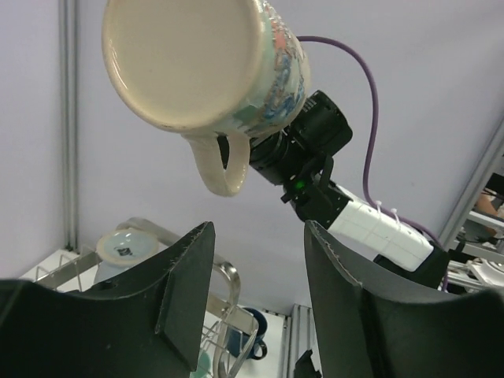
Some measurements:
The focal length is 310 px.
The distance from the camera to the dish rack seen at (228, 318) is 38.3 cm.
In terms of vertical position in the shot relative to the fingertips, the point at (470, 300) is further down.
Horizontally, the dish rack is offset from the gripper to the left.
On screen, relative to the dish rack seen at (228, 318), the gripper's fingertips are higher.
